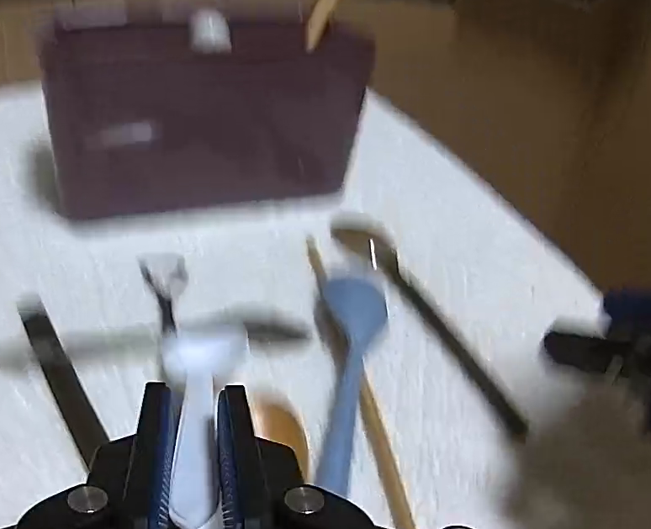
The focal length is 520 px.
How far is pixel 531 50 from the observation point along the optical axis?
0.68 meters

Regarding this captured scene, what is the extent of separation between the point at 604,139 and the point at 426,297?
0.77 meters

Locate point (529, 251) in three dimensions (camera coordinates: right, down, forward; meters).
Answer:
(0.143, -0.009, 0.339)

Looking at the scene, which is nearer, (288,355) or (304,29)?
(288,355)

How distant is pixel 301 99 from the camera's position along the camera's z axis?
0.28 m

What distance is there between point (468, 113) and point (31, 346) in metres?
0.65

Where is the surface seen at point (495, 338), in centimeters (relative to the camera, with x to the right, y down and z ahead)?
(9.2, 3.8, 26.2)

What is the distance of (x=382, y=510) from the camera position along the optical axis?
175 millimetres

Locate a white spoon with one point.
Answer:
(200,433)

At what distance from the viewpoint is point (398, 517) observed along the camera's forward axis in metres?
0.17

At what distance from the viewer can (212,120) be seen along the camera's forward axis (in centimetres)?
25.8

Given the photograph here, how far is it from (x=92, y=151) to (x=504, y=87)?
0.63 metres

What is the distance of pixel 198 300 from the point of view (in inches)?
9.45

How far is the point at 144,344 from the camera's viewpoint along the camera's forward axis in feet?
0.69

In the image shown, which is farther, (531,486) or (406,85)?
(406,85)

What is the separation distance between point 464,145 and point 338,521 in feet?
2.34

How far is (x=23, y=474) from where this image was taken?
0.15 meters

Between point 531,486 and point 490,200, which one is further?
point 490,200
